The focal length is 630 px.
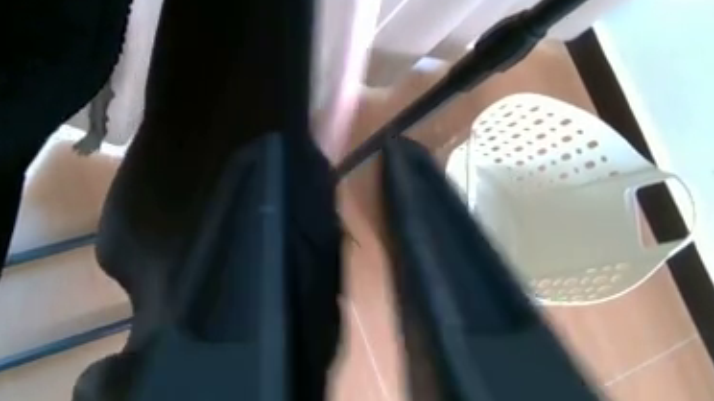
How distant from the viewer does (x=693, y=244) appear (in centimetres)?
156.4

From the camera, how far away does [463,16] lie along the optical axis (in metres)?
1.218

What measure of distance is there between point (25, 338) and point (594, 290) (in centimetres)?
98.2

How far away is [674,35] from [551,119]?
1.507 feet

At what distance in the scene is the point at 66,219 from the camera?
109.2cm

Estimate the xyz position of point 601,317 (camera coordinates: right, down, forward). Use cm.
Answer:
(55.2, 26.7, 151.7)

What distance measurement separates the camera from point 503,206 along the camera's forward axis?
1452 mm

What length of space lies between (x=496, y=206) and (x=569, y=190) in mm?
160

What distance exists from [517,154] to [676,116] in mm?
430

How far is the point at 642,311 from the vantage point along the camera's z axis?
1562mm

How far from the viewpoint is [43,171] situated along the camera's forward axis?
3.608ft

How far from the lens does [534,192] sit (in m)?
1.423

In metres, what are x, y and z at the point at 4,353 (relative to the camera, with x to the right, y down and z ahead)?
(-0.590, 0.258, 0.994)

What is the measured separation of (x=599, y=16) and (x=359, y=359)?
1035 mm

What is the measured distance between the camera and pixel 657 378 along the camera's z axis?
4.997 feet

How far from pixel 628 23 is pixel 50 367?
1.487 meters

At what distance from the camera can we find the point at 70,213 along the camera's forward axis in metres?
1.099

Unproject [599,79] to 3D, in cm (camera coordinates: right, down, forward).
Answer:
(62.1, -31.6, 169.6)
